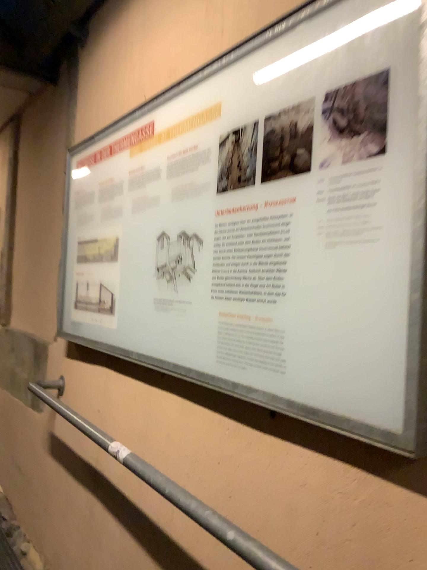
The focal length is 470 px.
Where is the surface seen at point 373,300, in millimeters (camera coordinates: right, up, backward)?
(291, -39, -854)

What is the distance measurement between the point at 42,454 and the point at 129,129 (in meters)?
1.81

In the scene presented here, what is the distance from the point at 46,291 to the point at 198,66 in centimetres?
186

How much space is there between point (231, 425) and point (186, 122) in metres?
0.91

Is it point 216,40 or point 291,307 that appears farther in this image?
point 216,40

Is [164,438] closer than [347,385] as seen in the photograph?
No

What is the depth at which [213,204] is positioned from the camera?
1.32 meters

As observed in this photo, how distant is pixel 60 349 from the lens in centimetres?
251

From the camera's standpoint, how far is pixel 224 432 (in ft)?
4.03

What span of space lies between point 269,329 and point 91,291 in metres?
1.16

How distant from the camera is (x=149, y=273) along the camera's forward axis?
160 cm

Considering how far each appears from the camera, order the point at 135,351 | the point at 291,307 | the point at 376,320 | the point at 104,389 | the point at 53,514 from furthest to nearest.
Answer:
the point at 53,514 > the point at 104,389 > the point at 135,351 > the point at 291,307 > the point at 376,320

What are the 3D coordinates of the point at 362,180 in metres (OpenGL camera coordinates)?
(0.28, 0.19, -0.89)

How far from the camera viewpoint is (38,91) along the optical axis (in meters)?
3.02

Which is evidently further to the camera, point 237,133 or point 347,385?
point 237,133

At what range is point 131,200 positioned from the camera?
1775mm

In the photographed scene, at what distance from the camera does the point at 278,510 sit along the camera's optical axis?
1.03 m

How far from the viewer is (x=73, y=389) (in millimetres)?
2260

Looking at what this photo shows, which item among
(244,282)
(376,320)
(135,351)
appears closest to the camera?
(376,320)

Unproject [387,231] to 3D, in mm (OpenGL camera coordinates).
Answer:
(310, 84, -838)

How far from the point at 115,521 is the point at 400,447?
1258mm

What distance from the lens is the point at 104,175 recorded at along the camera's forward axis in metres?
2.02

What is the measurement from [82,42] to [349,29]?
6.13 feet
